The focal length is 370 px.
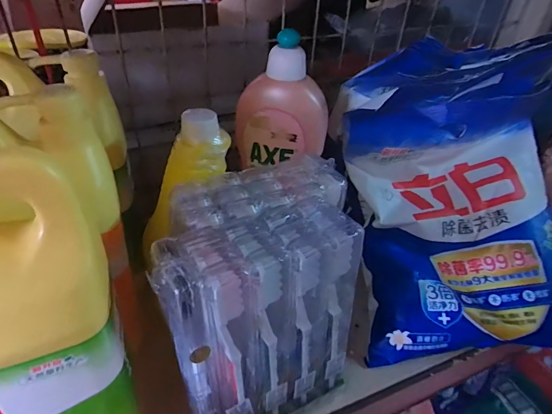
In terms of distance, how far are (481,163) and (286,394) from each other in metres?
0.344

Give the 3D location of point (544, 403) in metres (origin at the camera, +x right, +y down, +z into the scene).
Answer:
(0.469, 0.346, 0.685)

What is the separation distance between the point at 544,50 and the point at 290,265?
36.7 cm

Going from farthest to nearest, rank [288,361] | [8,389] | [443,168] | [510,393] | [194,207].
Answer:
[510,393], [443,168], [288,361], [194,207], [8,389]

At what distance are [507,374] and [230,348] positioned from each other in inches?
28.80

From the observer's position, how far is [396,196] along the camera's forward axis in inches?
16.85

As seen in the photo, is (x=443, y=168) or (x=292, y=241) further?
(x=443, y=168)

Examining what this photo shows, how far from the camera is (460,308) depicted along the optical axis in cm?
37.6

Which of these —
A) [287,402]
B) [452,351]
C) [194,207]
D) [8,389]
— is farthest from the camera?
[452,351]

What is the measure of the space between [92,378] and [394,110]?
350mm

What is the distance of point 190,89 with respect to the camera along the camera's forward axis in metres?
0.476

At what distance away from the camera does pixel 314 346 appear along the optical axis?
0.961ft

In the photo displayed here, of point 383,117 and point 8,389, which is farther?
point 383,117

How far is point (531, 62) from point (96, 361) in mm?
487

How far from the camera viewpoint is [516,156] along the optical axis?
0.462 meters

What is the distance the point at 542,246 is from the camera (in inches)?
16.34

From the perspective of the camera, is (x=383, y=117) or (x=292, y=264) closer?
(x=292, y=264)

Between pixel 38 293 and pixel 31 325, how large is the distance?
0.016 m

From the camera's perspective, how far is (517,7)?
2.039 feet

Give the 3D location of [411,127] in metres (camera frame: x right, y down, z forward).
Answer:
(0.140, -0.083, 0.397)

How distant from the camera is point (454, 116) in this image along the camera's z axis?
1.320ft

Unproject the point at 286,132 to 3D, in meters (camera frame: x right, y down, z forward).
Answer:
(0.010, -0.072, 0.356)

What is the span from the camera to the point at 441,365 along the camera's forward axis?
0.387 meters
